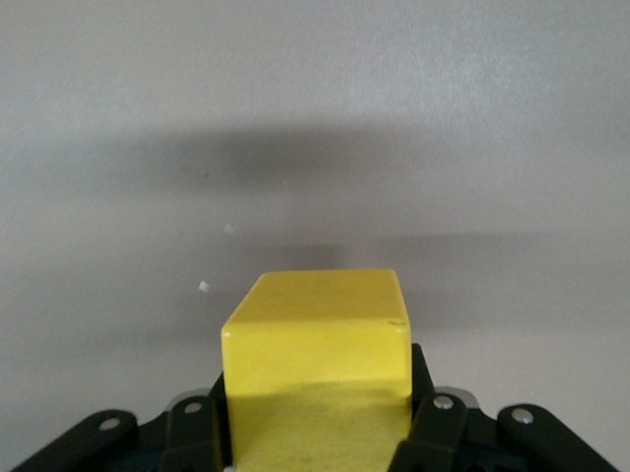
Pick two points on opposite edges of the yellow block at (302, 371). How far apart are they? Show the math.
Physical size: about 5.1 cm
Endpoints: (225, 373), (411, 369)
Size in the image = sqrt((411 - 225)^2 + (373 - 369)^2) = 186 px
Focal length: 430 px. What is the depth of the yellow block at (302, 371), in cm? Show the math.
Distance = focal length * physical size / size in the image = 430 * 5.1 / 186 = 11.8 cm
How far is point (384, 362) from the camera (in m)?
0.115
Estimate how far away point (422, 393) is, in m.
0.121
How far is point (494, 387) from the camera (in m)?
0.221
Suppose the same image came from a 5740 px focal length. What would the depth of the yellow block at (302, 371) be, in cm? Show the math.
Distance = focal length * physical size / size in the image = 5740 * 5.1 / 186 = 157.4 cm
